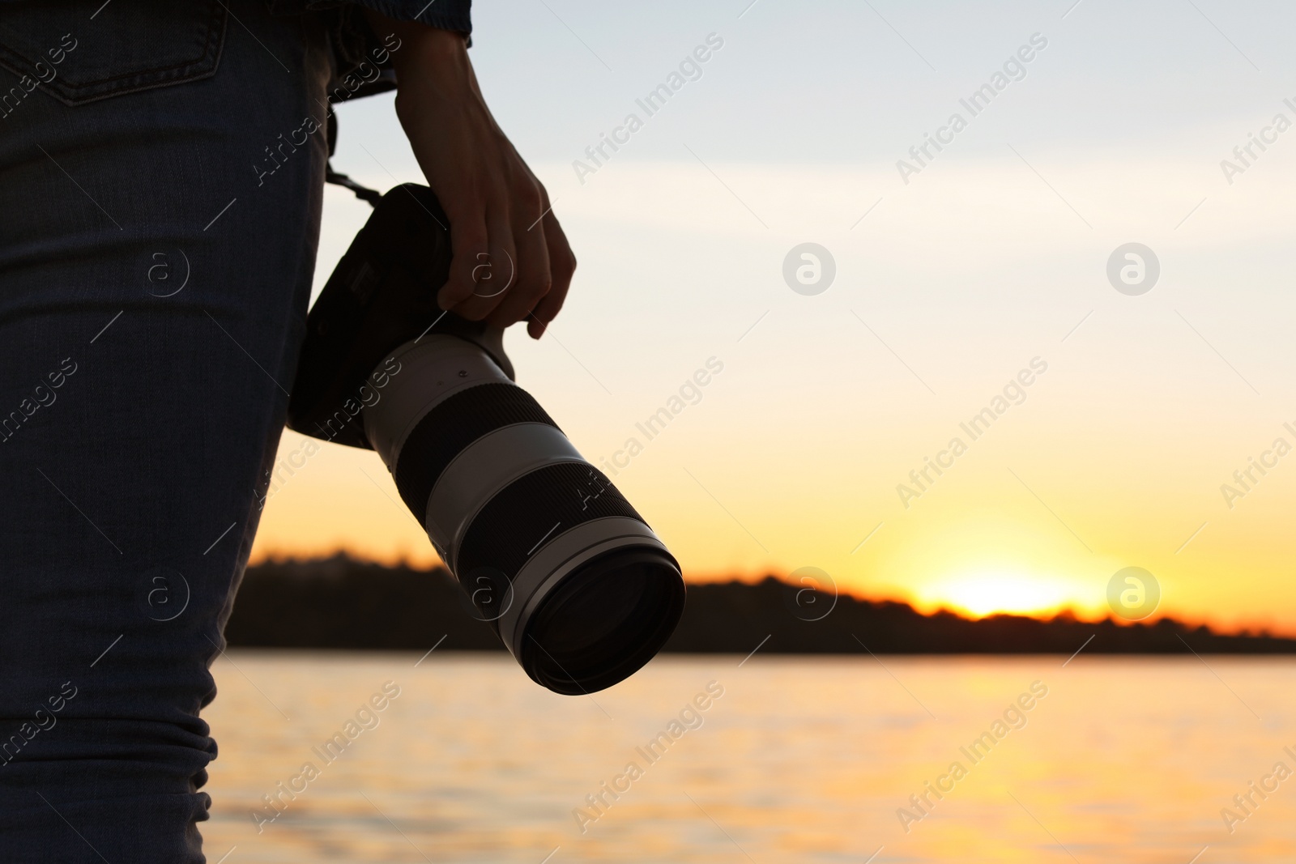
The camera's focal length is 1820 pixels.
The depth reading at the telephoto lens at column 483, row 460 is 32.1 in.
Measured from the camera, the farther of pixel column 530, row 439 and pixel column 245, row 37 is pixel column 530, row 439.
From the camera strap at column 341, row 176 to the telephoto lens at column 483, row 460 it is 7.2 in.
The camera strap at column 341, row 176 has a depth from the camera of 35.6 in.
